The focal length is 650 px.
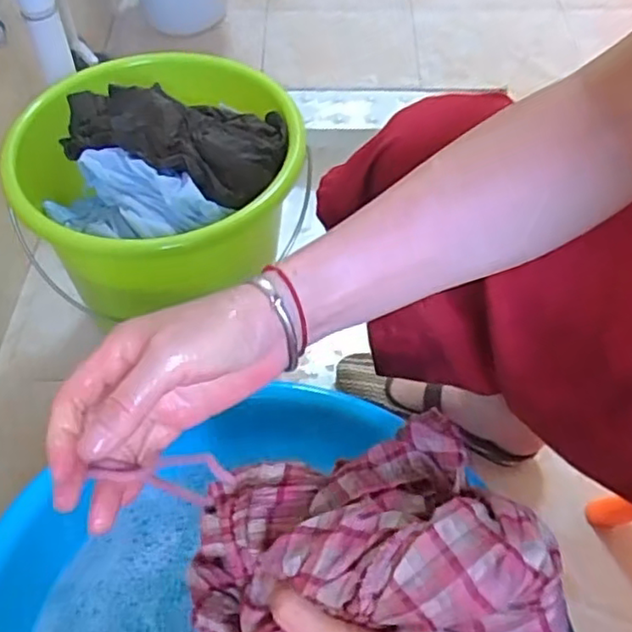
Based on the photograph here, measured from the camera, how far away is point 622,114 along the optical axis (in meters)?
0.329

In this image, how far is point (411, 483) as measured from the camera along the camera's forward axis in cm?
38.4

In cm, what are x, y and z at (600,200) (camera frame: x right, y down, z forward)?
(14.9, -6.2, 35.8)

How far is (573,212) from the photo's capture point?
360 millimetres

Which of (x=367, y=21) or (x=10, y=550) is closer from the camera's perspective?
(x=10, y=550)

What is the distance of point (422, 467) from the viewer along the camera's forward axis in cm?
38.9

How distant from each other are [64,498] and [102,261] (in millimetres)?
300

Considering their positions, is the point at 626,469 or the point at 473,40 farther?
the point at 473,40

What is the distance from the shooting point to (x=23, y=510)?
0.582 m

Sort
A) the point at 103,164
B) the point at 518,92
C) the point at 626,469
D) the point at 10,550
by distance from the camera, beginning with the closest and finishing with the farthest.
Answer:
the point at 626,469 → the point at 10,550 → the point at 103,164 → the point at 518,92

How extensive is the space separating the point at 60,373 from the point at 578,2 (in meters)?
1.250

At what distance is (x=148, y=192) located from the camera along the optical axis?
0.658 meters

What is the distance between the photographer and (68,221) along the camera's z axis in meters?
0.689

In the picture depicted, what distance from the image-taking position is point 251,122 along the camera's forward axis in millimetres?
670

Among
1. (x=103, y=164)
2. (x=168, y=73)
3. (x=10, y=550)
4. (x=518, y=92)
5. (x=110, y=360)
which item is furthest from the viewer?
(x=518, y=92)

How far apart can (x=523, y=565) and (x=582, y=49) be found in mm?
1245

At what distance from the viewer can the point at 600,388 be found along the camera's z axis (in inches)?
18.31

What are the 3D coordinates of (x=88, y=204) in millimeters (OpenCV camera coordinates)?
(-266, -131, 728)

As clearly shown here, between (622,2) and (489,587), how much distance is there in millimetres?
1401

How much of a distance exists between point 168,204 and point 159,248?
0.291ft

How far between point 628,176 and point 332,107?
2.892ft

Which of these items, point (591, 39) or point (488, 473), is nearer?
point (488, 473)

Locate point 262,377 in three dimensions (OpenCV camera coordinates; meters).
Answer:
(-0.030, 0.034, 0.356)
